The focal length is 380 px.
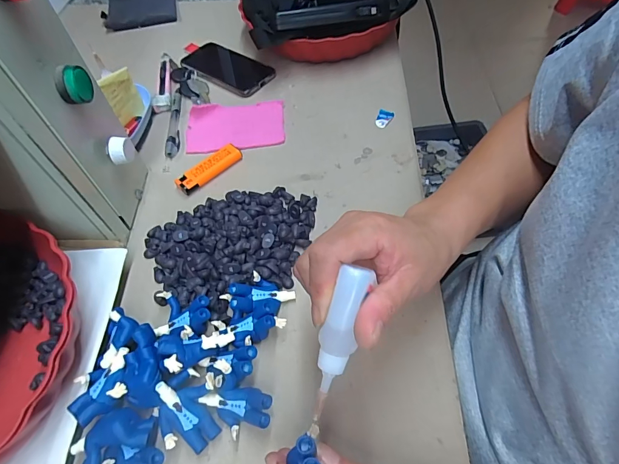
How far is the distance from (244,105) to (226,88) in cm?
5.1

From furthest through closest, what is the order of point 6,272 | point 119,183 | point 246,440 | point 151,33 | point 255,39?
point 151,33, point 255,39, point 119,183, point 6,272, point 246,440

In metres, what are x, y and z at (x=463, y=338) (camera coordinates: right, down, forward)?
(0.137, 0.095, 0.330)

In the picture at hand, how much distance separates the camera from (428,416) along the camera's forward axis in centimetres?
28.3

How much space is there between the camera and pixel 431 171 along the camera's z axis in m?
1.259

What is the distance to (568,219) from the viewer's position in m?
0.229

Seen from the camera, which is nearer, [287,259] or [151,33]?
[287,259]

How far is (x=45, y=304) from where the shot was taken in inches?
12.61

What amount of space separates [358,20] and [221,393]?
0.481 metres

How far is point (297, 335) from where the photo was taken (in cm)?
32.3

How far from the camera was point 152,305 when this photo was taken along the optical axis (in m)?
0.351

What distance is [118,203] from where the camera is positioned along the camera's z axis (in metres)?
0.375

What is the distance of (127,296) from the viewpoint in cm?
36.2

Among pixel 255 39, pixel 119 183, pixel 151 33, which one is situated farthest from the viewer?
pixel 151 33

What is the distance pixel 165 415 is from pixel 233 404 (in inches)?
1.92

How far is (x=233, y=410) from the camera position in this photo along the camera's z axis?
27.6 cm

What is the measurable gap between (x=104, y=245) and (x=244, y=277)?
5.76 inches

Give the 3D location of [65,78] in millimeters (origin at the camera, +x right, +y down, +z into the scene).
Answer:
(-189, -119, 295)

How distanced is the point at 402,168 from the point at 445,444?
0.916 feet

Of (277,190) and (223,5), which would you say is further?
(223,5)

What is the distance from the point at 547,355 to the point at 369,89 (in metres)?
0.400

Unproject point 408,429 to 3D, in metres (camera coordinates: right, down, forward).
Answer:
(0.075, 0.149, 0.279)
